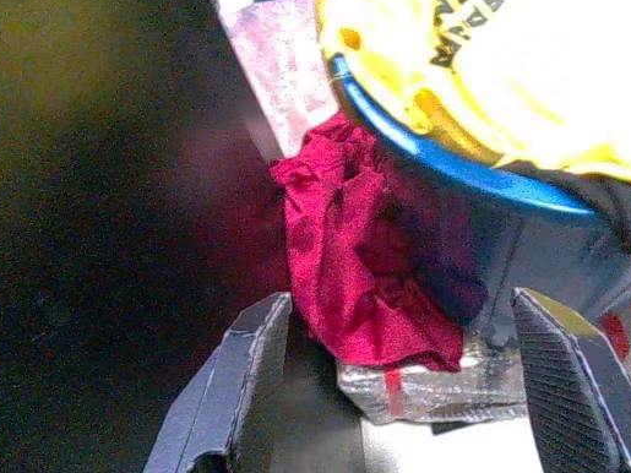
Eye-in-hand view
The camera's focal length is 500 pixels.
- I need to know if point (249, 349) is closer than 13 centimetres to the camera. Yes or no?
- yes
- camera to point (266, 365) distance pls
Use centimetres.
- 9.2 centimetres
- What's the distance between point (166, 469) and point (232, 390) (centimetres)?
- 1.5 centimetres
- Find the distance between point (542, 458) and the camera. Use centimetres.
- 9.5 centimetres
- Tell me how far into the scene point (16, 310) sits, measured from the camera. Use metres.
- 0.162 metres
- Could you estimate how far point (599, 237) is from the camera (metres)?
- 0.246 metres
